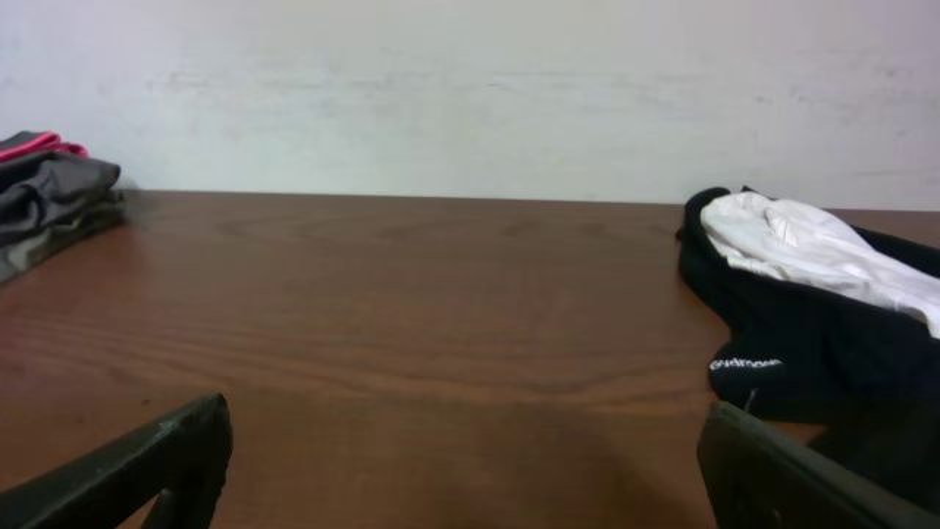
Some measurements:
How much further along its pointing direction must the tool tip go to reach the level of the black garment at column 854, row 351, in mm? ~192 millimeters
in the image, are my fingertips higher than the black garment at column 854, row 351 no
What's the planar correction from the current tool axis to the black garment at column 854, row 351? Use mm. 258 millimeters to the right and 114 millimeters down
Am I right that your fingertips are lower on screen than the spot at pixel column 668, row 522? no
